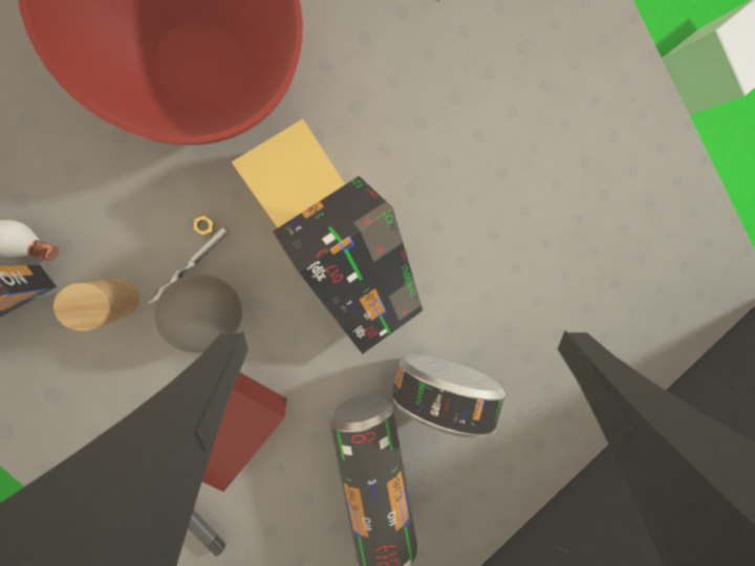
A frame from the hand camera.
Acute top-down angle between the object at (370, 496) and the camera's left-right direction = 80°
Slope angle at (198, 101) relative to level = 0°
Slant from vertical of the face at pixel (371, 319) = 45°
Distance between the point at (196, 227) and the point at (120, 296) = 70 mm
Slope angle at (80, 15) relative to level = 60°
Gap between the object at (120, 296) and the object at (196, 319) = 23 mm
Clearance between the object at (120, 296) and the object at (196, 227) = 63 mm
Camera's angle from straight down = 13°
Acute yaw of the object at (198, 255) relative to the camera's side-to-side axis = 45°
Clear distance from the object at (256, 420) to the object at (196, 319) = 29 mm
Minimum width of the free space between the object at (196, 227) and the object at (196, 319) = 33 mm
